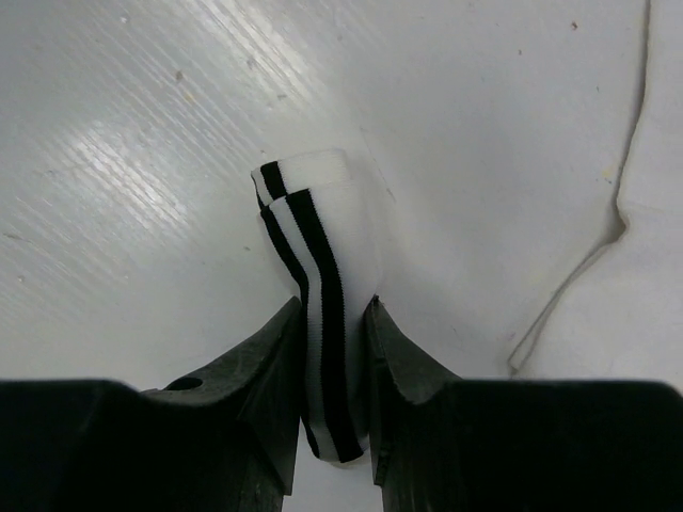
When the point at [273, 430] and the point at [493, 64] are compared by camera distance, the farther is the point at [493, 64].
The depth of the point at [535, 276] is 17.1 centimetres.
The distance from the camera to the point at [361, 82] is 14.6 centimetres.
